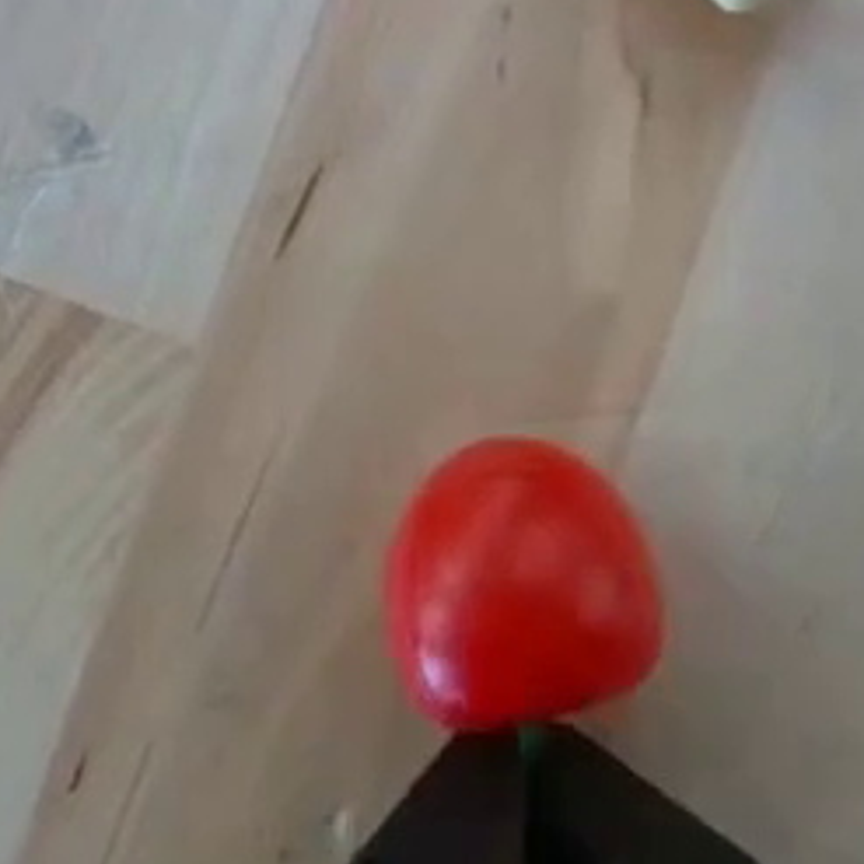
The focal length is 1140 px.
[INFO] the small red fruit at (519, 578) width, estimated (cm): 2.4
